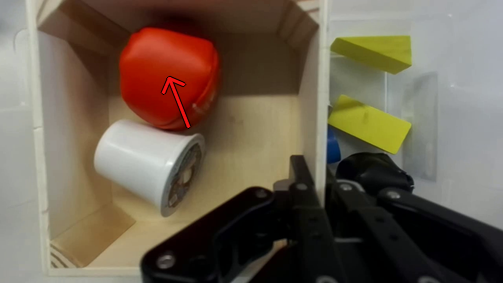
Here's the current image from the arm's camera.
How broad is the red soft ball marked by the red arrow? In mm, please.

46 mm

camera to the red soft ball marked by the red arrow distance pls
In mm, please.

132 mm

